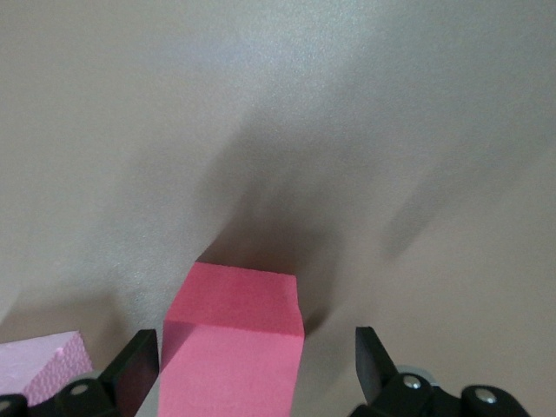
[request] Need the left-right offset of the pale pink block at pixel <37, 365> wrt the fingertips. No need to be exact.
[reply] 117mm to the left
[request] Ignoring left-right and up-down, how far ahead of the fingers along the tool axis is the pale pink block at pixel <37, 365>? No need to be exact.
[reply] 10mm
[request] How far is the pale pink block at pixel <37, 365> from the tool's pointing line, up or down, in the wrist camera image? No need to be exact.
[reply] 23mm down
